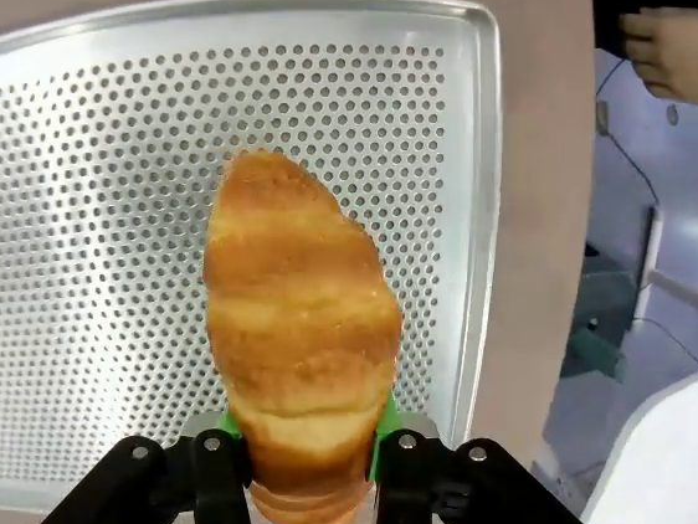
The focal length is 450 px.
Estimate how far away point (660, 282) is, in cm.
130.3
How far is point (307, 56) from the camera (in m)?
0.20
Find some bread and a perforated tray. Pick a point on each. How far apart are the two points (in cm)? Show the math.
Bread: pixel (303, 319), depth ≈ 10.0 cm
Perforated tray: pixel (72, 140), depth ≈ 19.4 cm
Offset in the image plane ≈ 13.5 cm
Depth offset = 19.4 - 10.0 = 9.4 cm
Distance = √(offset in the image plane² + depth offset²) = √(13.5² + 9.4²) = 16.5 cm
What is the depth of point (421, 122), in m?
0.22
